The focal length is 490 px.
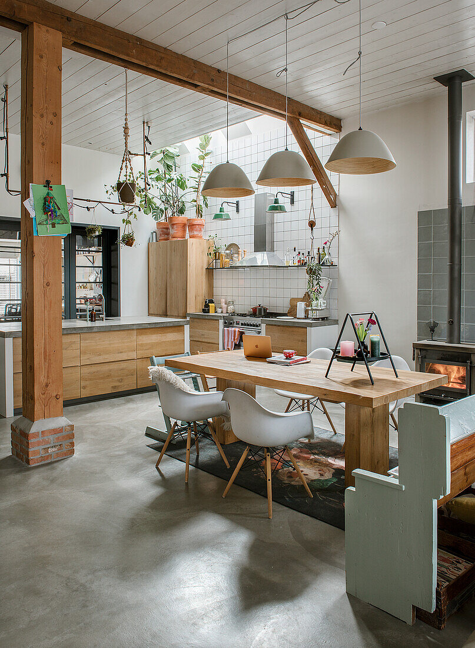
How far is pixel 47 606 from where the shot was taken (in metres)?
2.09

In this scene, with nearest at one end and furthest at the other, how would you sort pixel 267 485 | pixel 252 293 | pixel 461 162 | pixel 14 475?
pixel 267 485
pixel 14 475
pixel 461 162
pixel 252 293

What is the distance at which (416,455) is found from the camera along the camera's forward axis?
191 cm

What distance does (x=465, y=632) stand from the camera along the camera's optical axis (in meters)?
1.93

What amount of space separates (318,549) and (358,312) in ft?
13.4

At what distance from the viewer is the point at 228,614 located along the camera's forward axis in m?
2.03

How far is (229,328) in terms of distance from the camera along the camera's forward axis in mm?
7047

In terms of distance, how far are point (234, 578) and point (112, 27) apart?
3.97m

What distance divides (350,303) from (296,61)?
2884mm

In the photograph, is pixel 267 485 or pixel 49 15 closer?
pixel 267 485

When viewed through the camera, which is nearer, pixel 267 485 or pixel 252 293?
pixel 267 485

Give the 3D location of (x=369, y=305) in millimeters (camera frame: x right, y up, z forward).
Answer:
(1604, 226, 5949)

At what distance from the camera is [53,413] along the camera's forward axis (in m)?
3.75

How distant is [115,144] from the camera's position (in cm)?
712

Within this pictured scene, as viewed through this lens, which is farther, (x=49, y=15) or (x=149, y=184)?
(x=149, y=184)

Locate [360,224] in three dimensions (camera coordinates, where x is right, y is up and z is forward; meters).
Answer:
(1.50, 1.22, 5.98)

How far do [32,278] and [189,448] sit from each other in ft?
5.48

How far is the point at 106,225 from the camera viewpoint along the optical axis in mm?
7562

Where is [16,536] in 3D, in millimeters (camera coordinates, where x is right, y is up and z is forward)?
(-1206, -1159, 2672)

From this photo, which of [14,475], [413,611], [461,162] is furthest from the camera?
[461,162]

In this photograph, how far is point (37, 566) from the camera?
239cm

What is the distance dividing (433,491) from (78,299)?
635cm

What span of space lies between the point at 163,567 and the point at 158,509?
62cm
